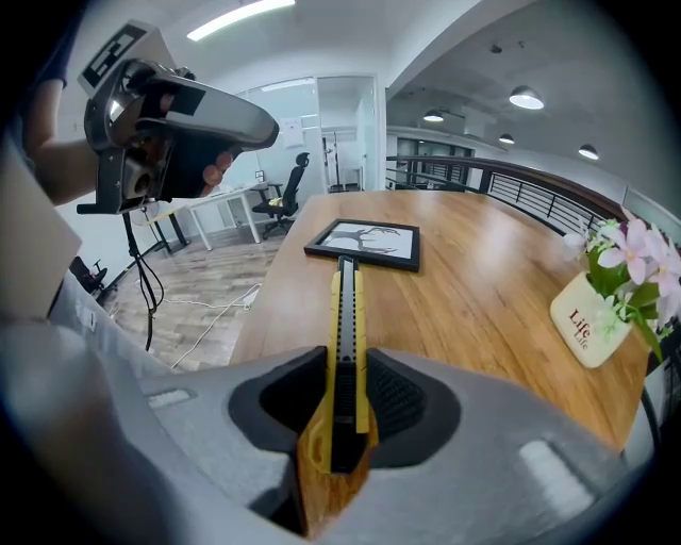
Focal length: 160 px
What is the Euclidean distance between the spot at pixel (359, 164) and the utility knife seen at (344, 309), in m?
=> Close to 5.227 m.
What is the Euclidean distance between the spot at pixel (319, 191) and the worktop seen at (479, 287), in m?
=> Close to 2.978 m.
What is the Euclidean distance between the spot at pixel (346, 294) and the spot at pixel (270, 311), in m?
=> Close to 0.125 m.
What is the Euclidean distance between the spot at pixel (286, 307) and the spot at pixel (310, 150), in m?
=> Close to 2.986 m.
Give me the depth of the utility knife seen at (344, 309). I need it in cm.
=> Estimated at 12.1 cm.
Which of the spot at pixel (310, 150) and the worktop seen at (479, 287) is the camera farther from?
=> The spot at pixel (310, 150) is further away.
